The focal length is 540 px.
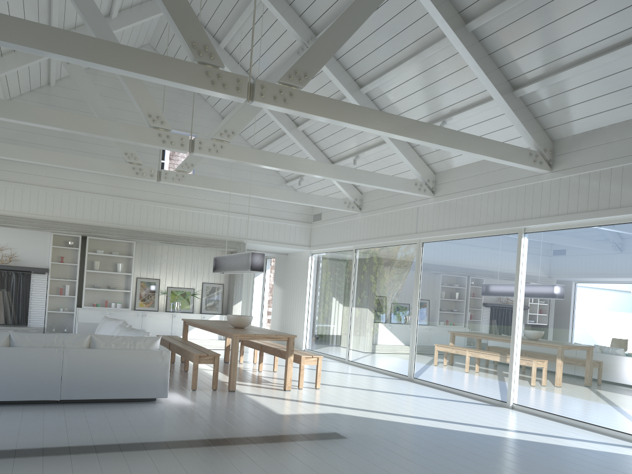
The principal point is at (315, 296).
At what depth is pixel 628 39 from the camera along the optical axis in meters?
5.26

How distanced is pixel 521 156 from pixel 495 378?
2.97 meters

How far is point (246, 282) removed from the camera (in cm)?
1374

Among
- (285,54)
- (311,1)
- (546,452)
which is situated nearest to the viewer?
(546,452)

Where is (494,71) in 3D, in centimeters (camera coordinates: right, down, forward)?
(210, -265, 640)

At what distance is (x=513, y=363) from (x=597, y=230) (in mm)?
2000

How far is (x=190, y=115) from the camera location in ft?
38.4

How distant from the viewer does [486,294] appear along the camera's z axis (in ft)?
25.5

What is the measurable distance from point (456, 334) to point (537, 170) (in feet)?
8.81

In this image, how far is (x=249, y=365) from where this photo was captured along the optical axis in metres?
9.74

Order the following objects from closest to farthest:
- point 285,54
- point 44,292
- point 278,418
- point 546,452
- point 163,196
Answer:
1. point 546,452
2. point 278,418
3. point 285,54
4. point 44,292
5. point 163,196

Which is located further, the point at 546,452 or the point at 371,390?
the point at 371,390

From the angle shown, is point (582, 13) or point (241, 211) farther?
point (241, 211)

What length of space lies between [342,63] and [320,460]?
611 centimetres

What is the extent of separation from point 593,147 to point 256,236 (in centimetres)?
766

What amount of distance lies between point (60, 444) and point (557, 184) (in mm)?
6150

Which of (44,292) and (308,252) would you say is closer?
(44,292)

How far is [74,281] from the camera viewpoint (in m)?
10.8

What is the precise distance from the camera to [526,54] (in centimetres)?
608

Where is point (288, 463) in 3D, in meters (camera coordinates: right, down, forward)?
(-0.21, 1.28, 4.18)

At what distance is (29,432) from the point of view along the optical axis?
4.52 m

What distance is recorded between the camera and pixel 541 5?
5513 millimetres

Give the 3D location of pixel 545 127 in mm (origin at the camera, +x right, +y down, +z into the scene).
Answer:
(2853, -2106, 6769)
